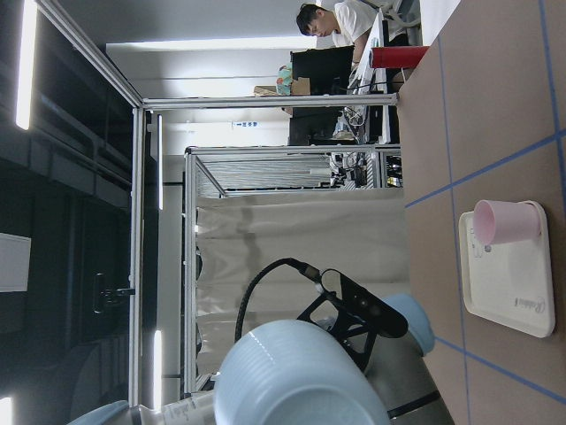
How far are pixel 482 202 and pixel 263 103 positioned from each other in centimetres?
93.0

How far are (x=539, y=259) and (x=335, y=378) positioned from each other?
1.764 feet

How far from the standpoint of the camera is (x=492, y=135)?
80.8 centimetres

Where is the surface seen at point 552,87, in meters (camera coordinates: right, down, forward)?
(0.410, -0.189, 0.622)

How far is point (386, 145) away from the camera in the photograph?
203.1cm

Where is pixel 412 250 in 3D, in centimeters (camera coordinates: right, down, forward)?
(41.9, 12.7, 133.3)

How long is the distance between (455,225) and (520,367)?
362 mm

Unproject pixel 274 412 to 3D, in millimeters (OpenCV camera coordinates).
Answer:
(-6, 133, 271)

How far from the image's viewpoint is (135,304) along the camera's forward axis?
1329mm

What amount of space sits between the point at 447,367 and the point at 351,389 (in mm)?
922

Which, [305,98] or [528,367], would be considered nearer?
[528,367]

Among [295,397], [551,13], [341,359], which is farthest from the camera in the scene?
[551,13]

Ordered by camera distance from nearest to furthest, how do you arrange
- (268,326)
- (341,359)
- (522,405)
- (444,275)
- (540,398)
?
(341,359), (268,326), (540,398), (522,405), (444,275)

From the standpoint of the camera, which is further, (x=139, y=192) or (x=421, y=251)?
(x=139, y=192)

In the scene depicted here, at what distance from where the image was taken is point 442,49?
1036 millimetres

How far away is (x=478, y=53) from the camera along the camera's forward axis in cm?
85.1

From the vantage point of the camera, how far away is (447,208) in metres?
1.040

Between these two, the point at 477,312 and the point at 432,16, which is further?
the point at 432,16

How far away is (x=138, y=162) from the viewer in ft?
4.572

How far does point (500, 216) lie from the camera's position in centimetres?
64.3

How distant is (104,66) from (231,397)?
1093 mm

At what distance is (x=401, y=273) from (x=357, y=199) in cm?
40.4

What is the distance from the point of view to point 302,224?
196.9 centimetres
